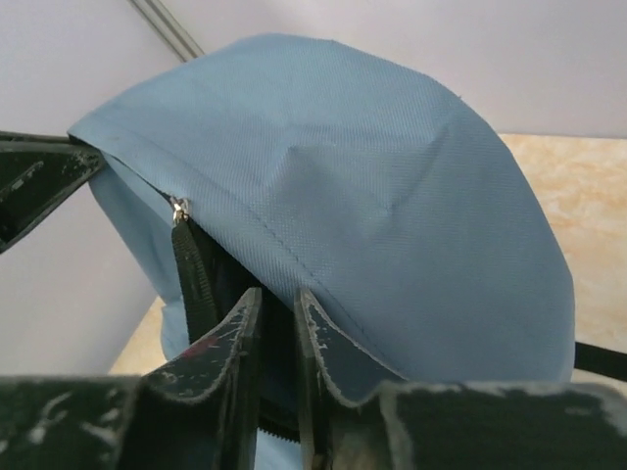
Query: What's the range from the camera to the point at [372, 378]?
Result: Depth: 3.0 inches.
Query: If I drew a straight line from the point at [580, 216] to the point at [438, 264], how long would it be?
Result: Straight line: 15.5 inches.
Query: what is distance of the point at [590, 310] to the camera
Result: Close to 16.4 inches.
